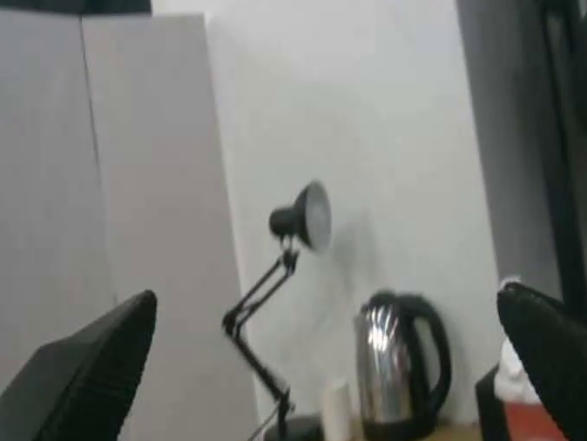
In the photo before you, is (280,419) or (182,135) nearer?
(280,419)

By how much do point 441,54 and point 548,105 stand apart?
0.739 feet

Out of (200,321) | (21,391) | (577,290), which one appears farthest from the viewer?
(200,321)

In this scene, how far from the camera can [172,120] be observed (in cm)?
141.6

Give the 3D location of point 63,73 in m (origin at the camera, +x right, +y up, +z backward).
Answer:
(-0.705, 0.335, -1.302)

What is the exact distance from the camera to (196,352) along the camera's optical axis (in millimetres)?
1364

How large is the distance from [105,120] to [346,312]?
0.864 m

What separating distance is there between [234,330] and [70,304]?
0.518 m

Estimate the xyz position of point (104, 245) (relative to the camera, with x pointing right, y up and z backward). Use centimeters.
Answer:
(-58.2, -5.9, -128.9)

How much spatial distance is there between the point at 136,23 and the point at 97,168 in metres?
0.385

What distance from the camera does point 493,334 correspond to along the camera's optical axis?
2.796 ft

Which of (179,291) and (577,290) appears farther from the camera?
(179,291)

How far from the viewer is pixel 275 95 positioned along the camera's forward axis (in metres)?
1.270

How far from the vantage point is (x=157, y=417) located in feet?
4.231

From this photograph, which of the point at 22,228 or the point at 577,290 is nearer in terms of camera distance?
the point at 577,290

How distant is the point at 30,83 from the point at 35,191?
9.62 inches

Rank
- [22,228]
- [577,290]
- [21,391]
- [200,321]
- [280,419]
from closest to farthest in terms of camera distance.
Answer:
[21,391]
[577,290]
[280,419]
[22,228]
[200,321]

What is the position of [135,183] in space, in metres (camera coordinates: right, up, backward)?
(-0.502, 0.086, -1.342)

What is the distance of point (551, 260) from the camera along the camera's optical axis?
0.983 m

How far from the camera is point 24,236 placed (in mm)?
1199

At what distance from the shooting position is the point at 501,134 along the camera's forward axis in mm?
922

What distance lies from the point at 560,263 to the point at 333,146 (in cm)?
56.0

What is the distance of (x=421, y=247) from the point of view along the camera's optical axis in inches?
37.83
